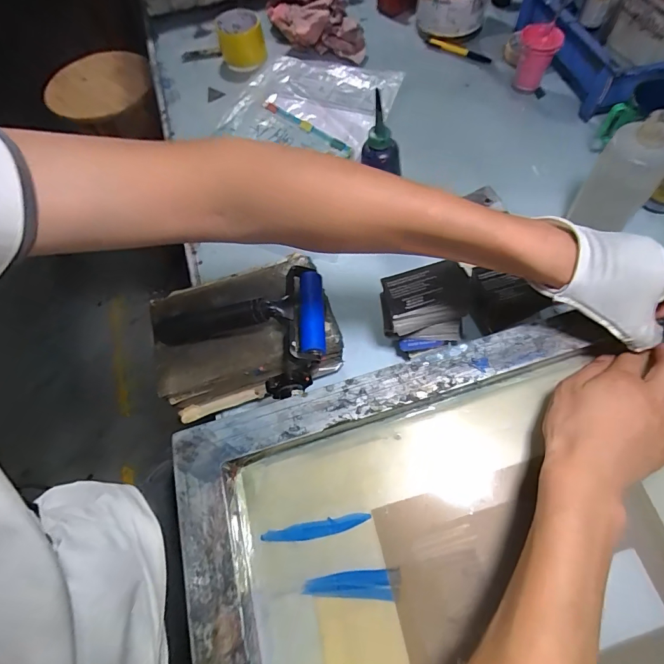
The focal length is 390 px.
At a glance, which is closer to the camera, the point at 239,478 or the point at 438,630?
the point at 438,630

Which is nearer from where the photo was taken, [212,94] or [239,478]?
[239,478]

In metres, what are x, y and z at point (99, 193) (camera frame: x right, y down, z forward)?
(-0.130, -0.078, 0.239)

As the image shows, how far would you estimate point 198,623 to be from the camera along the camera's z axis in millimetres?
277

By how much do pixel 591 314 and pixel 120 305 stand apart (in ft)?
5.337

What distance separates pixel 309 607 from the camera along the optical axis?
0.293 meters

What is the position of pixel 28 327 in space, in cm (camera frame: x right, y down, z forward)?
(-107.5, -1.2, 151.9)

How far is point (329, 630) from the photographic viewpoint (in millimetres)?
285

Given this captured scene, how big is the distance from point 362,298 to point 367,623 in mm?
378

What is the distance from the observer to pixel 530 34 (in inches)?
25.44

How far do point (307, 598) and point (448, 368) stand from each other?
8.56 inches

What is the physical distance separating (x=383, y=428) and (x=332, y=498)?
0.074 m

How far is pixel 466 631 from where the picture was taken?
0.873 feet

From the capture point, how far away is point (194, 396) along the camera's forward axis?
0.457 metres

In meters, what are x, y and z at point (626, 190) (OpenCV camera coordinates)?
(0.351, -0.167, 0.428)

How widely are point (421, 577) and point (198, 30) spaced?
43.27 inches

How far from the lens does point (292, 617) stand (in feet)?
0.954

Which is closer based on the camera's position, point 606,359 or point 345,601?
point 345,601

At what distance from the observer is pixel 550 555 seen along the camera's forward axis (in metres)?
0.216

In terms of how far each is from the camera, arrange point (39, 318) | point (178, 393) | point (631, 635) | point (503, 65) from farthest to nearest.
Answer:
point (39, 318) > point (503, 65) > point (178, 393) > point (631, 635)

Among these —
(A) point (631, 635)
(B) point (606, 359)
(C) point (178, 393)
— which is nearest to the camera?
(A) point (631, 635)

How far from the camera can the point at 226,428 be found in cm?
34.0

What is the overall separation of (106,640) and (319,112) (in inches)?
30.96
